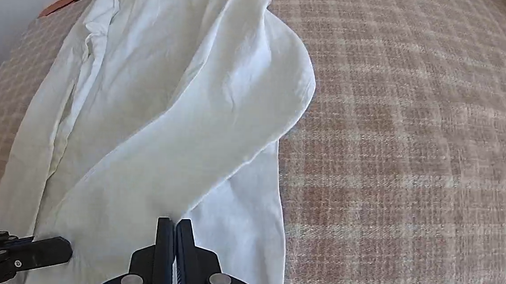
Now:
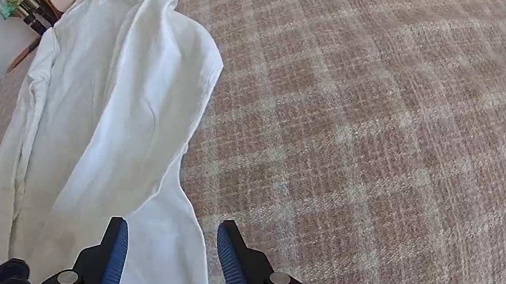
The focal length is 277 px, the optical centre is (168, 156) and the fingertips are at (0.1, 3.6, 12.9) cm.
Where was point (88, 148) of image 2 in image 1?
[157, 121]
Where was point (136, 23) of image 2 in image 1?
[227, 9]
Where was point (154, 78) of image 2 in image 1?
[243, 71]
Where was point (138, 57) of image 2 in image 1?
[225, 44]
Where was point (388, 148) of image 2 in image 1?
[434, 201]
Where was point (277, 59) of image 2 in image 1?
[364, 97]
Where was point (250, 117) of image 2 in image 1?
[337, 143]
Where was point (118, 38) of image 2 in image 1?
[205, 18]
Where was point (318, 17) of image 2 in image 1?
[400, 69]
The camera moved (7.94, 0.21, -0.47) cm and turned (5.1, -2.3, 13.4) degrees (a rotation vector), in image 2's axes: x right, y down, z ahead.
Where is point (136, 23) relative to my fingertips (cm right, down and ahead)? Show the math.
Same point in image 1: (227, 9)
Lens distortion: too large to triangulate
Depth ≈ 28.8 cm
Right of the camera ≈ -3.6 cm
Down from the camera ≈ -15.2 cm
Offset = (right, down, depth) - fingertips = (-3.6, -15.2, 28.8) - (0.1, 3.6, 12.9) = (-3.7, -18.8, 15.9) cm
Would the fingertips close on that exact spot? no
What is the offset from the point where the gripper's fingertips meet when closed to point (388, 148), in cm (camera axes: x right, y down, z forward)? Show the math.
Same point in image 1: (434, 201)
Lens distortion: too large to triangulate
Depth ≈ 13.0 cm
Right of the camera ≈ 13.6 cm
Down from the camera ≈ -0.5 cm
Offset = (right, down, depth) - fingertips = (13.6, -0.5, 13.0) - (0.1, 3.6, 12.9) = (13.5, -4.1, 0.1) cm
Would the fingertips close on that exact spot? no
